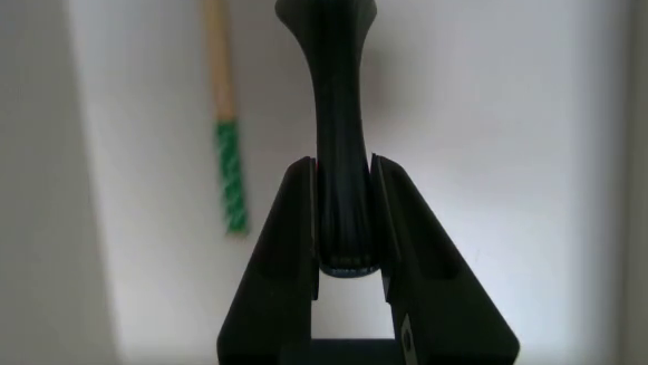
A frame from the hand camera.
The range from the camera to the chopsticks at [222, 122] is 23 cm.
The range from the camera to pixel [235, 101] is 22 cm.
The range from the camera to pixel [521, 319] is 23 cm.
